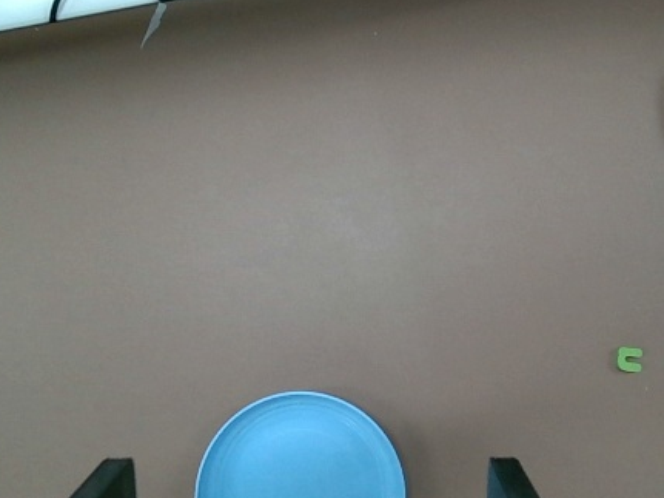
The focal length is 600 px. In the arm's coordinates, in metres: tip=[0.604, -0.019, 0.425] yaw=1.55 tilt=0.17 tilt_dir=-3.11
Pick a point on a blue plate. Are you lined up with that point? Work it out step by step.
Blue plate: at (299, 497)
Where the gripper would land: (347, 341)
Gap right in the image ≈ -0.048 m
Gap up in the image ≈ -0.147 m
Image right, in the arm's axes = (cos(yaw), sin(yaw)) = (cos(1.55), sin(1.55)) = (0.021, 1.000)
Image up, in the arm's axes = (-sin(yaw), cos(yaw)) = (-1.000, 0.021)
Move = gap right × image right + gap up × image up = -0.048 × (0.021, 1.000) + (-0.147) × (-1.000, 0.021) = (0.146, -0.051) m
New position = tip + move = (0.604, -0.019) + (0.146, -0.051) = (0.750, -0.070) m
Length of the move = √(0.146² + (-0.051)²) = 0.155 m
Lined up (within 0.02 m)? 0.155 ≥ 0.02, so no
